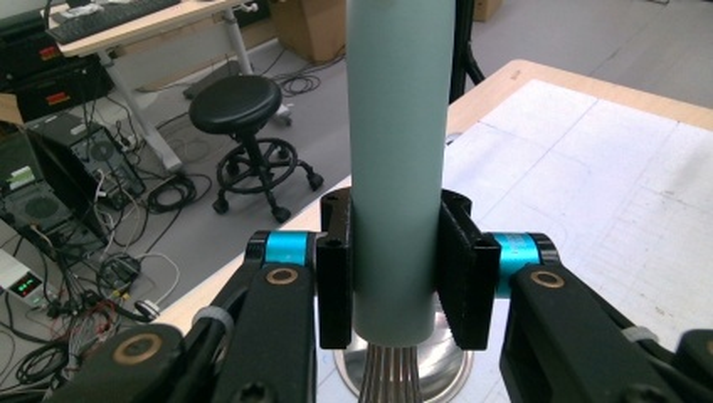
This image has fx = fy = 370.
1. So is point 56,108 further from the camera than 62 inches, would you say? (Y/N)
Y.
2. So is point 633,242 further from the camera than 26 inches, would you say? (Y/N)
N.
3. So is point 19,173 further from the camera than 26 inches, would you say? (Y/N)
Y.
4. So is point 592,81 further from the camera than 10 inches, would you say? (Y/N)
Y.
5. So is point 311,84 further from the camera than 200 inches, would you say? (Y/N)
N.
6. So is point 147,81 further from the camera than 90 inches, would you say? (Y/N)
N.
